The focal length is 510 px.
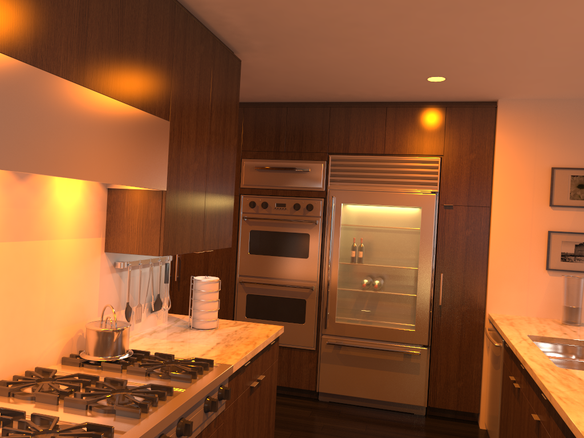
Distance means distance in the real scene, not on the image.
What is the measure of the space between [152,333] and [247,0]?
1.78 meters

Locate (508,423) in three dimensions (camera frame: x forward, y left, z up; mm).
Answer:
(3070, -1314, -1241)

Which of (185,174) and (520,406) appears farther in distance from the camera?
(520,406)

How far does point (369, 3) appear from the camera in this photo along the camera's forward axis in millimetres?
2338

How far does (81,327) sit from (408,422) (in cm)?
281

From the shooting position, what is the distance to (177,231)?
2.46m

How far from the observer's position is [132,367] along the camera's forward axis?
80.8 inches

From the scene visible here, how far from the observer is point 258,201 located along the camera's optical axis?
4464 mm

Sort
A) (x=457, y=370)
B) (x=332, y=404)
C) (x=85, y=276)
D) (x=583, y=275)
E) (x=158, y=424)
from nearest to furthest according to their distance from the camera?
(x=158, y=424), (x=85, y=276), (x=583, y=275), (x=457, y=370), (x=332, y=404)

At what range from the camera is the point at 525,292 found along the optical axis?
391cm

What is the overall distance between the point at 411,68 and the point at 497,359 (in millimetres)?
2070

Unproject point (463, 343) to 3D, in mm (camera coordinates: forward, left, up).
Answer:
(4049, -1376, -998)

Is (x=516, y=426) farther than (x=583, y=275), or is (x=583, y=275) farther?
(x=583, y=275)

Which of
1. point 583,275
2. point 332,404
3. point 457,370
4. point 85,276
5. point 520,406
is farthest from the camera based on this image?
point 332,404

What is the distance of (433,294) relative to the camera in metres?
4.39

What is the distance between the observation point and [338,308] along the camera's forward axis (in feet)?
14.1

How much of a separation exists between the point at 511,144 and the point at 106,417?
137 inches

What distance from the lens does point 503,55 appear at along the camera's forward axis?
2.95 m

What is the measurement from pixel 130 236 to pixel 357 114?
2.50 metres

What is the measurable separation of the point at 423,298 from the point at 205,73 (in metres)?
2.53

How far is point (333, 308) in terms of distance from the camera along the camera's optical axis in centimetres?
428

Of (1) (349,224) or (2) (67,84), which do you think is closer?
(2) (67,84)

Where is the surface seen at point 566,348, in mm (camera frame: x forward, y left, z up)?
(3180, -1726, -816)
